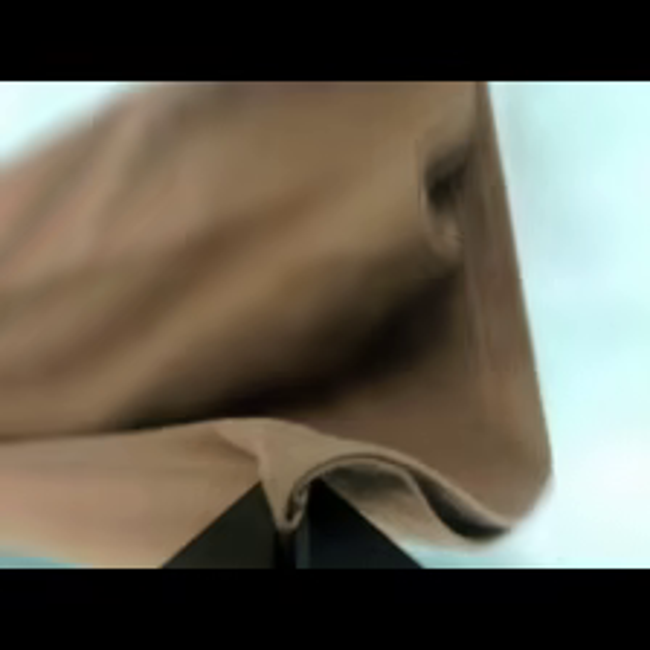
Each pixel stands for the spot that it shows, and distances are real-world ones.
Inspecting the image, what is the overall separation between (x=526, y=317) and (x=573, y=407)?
0.033 metres

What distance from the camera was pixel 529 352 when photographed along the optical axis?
22.4 cm

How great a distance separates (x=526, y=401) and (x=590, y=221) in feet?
0.203

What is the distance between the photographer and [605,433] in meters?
0.215

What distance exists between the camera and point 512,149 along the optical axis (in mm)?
217

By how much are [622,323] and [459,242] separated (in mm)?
58

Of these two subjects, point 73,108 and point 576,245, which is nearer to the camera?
point 576,245

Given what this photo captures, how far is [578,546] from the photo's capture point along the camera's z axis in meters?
0.224

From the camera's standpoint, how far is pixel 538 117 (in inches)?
8.31

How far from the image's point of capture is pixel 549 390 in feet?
0.729

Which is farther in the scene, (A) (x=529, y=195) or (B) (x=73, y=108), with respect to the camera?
(B) (x=73, y=108)

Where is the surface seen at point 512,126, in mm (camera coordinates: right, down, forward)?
(74, -76, 215)

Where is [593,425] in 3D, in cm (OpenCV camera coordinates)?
(10.1, 2.1, 21.6)

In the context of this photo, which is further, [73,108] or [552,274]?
[73,108]

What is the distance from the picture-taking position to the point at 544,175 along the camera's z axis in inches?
8.38

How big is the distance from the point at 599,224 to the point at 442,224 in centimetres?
4.9

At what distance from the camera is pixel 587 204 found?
8.17 inches

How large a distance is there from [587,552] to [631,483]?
0.029m

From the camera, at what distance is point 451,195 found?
0.229 m

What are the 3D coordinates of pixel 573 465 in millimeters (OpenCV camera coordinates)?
(97, 35, 222)

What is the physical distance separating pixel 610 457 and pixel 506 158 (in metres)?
0.103
